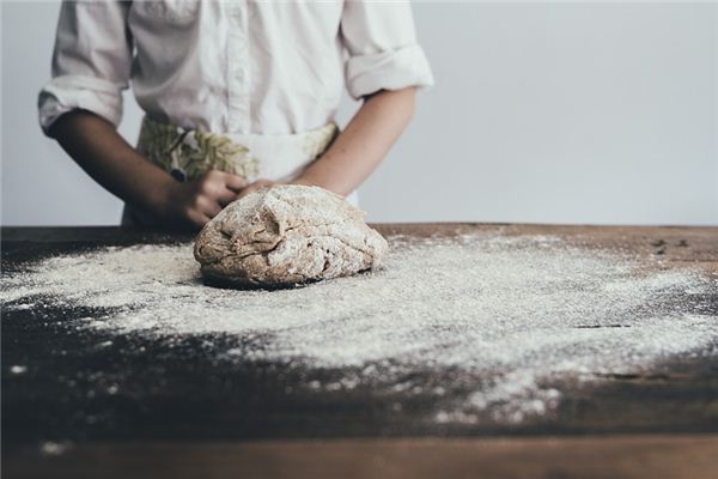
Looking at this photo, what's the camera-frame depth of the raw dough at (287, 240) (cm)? 157 cm
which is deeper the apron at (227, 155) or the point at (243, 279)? The apron at (227, 155)
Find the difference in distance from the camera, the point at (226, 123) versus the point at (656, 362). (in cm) 70 cm
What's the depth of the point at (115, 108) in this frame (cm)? 211 cm
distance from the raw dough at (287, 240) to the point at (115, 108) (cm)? 67 cm
